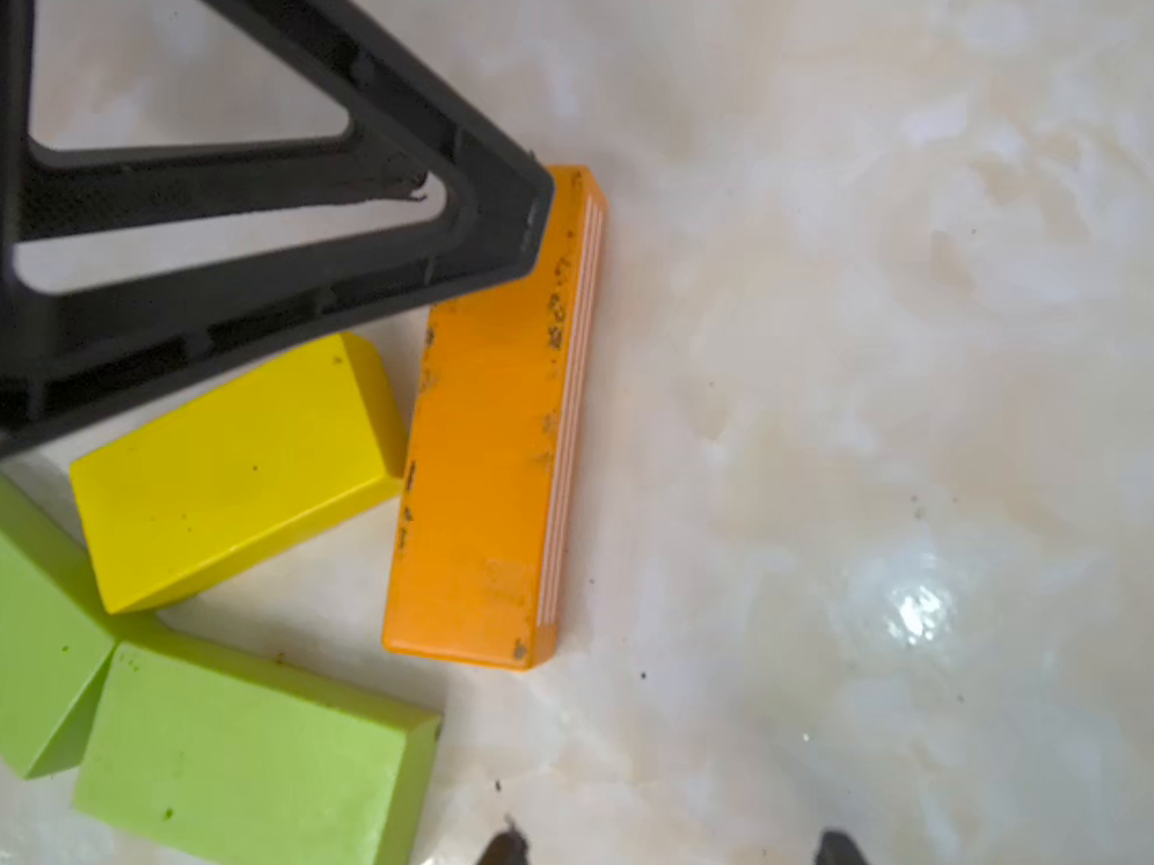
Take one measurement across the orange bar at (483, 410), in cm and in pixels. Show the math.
Physical size: about 3.0 cm
Opposite edges: (418, 403), (578, 421)
Apparent size = sqrt((578 - 418)^2 + (421 - 403)^2) = 161 px
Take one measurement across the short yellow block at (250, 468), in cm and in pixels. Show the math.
Physical size: about 6.4 cm
Opposite edges: (88, 549), (392, 399)
Apparent size = sqrt((392 - 88)^2 + (549 - 399)^2) = 339 px
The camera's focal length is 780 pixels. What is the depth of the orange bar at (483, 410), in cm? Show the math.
Distance = focal length * physical size / apparent size = 780 * 3.0 / 161 = 14.5 cm
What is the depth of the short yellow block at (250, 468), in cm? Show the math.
Distance = focal length * physical size / apparent size = 780 * 6.4 / 339 = 14.7 cm
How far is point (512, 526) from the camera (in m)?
0.140
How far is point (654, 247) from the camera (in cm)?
16.1
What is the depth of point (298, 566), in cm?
16.0
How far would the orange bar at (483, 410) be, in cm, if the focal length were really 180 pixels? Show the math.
Distance = focal length * physical size / apparent size = 180 * 3.0 / 161 = 3.4 cm
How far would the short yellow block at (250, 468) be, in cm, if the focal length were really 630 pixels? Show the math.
Distance = focal length * physical size / apparent size = 630 * 6.4 / 339 = 11.9 cm
